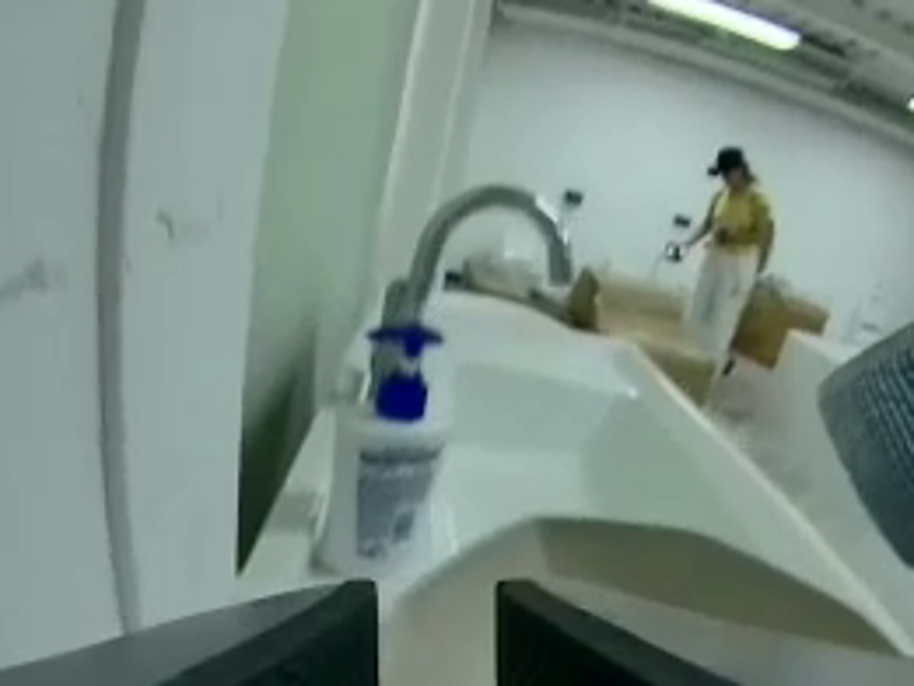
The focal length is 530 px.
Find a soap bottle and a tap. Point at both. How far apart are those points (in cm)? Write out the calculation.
Soap bottle: at (386, 432), depth ≈ 30.0 cm
Tap: at (407, 295), depth ≈ 47.4 cm
Gap across the image ≈ 8.9 cm
Depth gap = 47.4 − 30.0 = 17.4 cm
Distance = √(gap across the image² + depth gap²) = √(8.9² + 17.4²) = 19.5 cm
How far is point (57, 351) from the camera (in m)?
0.098
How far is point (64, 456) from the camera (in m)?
0.105
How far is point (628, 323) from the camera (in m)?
2.478
